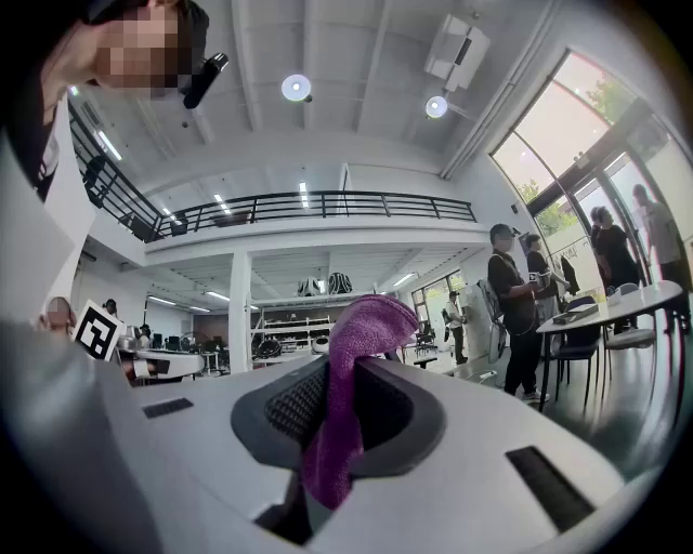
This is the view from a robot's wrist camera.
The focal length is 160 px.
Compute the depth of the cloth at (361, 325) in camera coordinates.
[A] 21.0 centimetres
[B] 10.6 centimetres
[B] 10.6 centimetres
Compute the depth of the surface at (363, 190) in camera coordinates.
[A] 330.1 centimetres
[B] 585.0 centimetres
[A] 330.1 centimetres
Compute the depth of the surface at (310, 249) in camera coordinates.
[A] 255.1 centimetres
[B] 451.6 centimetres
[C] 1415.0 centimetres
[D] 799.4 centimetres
[A] 255.1 centimetres
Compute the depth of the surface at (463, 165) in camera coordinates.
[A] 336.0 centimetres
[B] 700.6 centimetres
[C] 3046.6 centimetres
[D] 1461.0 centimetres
[A] 336.0 centimetres
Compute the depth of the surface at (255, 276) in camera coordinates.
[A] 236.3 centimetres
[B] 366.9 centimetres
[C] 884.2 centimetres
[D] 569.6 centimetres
[B] 366.9 centimetres
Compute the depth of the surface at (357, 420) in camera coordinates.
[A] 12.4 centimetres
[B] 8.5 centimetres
[B] 8.5 centimetres
